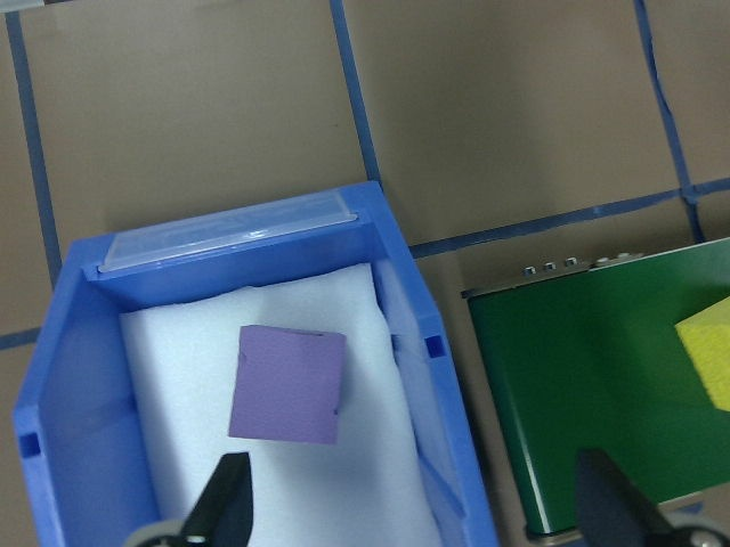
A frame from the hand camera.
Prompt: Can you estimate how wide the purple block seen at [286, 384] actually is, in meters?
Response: 0.057 meters

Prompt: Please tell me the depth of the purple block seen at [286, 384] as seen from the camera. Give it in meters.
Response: 0.291 meters

